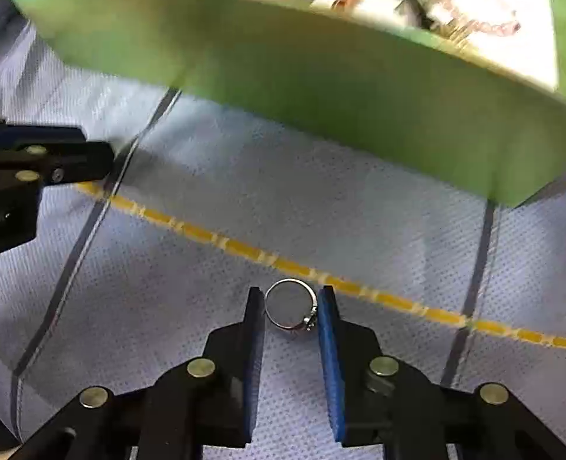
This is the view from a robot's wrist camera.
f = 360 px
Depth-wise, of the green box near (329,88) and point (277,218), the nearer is the green box near (329,88).
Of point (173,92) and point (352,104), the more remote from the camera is point (173,92).
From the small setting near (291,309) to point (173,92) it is 11.3 centimetres.
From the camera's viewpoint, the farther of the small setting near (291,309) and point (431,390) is the small setting near (291,309).
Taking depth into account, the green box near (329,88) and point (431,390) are 9.4 centimetres apart.
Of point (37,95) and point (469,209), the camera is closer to point (469,209).
